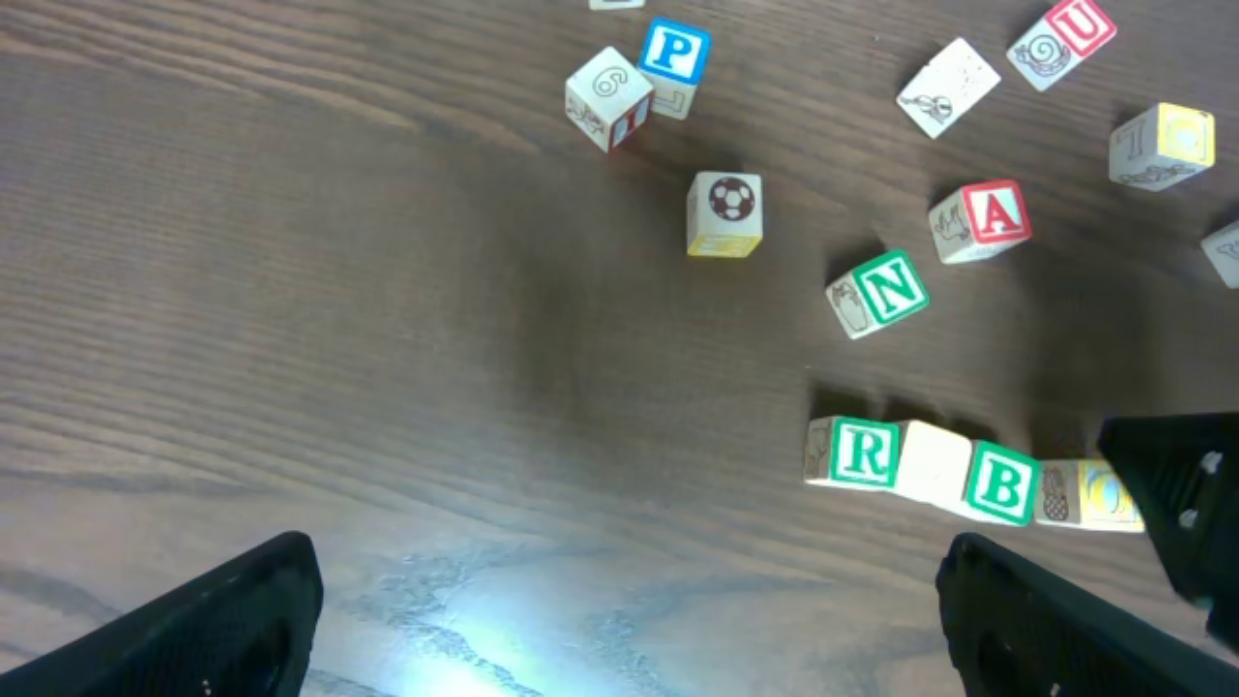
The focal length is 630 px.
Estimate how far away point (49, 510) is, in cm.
26.5
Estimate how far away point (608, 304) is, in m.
0.301
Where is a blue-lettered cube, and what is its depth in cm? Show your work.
Location: (678, 45)
Endpoints: (641, 59), (700, 78)
Apparent size = √((700 - 641)² + (78 - 59)²) = 62 px
Physical size ≈ 2.9 cm
Distance from the camera = focal length · physical size / apparent size = 630 · 2.9 / 62 = 29.5 cm
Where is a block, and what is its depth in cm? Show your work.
Location: (608, 93)
Endpoints: (580, 70), (636, 126)
Apparent size = √((636 - 580)² + (126 - 70)²) = 79 px
Physical size ≈ 3.7 cm
Distance from the camera = focal length · physical size / apparent size = 630 · 3.7 / 79 = 29.5 cm
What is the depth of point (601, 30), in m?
0.328
